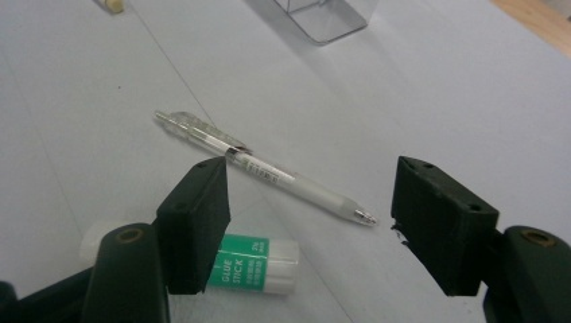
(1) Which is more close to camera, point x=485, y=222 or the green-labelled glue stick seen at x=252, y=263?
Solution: point x=485, y=222
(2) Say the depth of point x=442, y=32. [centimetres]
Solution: 25.8cm
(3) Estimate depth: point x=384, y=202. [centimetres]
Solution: 17.9cm
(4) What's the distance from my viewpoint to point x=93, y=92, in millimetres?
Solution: 192mm
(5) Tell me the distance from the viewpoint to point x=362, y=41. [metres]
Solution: 0.242m
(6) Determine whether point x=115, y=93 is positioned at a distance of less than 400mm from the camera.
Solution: yes
